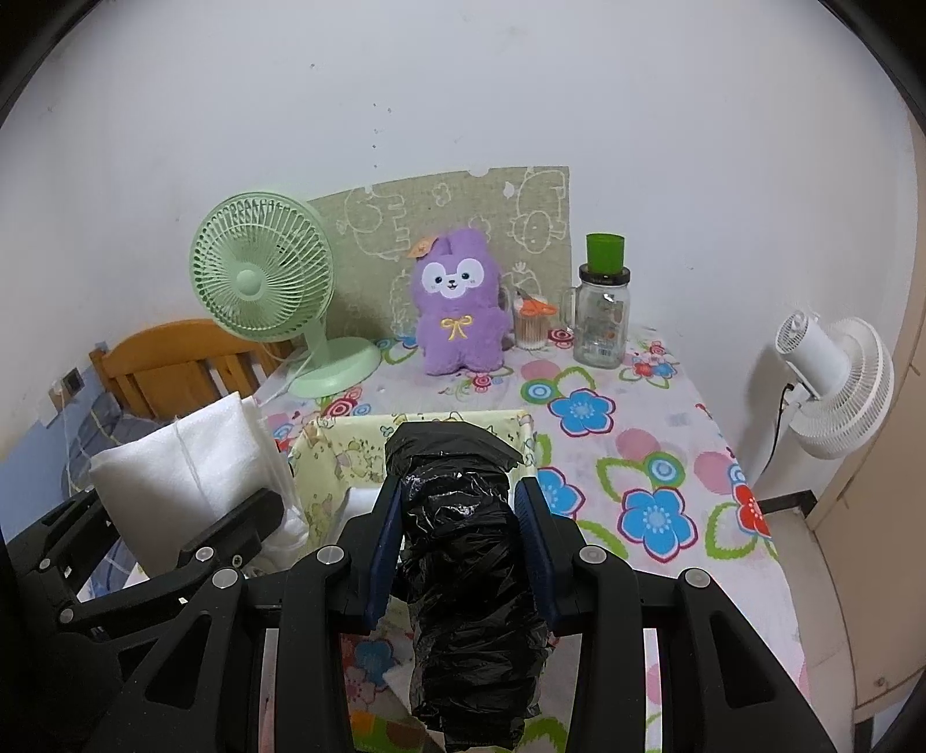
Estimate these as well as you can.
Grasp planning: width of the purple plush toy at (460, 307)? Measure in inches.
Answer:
Roughly 5 in.
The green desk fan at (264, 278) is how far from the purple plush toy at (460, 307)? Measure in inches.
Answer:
Roughly 10 in.
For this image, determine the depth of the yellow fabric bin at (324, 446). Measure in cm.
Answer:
31 cm.
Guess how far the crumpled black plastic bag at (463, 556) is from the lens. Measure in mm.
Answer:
99 mm.
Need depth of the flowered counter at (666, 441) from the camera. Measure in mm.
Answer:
That's 355 mm.
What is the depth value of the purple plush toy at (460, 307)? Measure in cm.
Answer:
Approximately 49 cm.
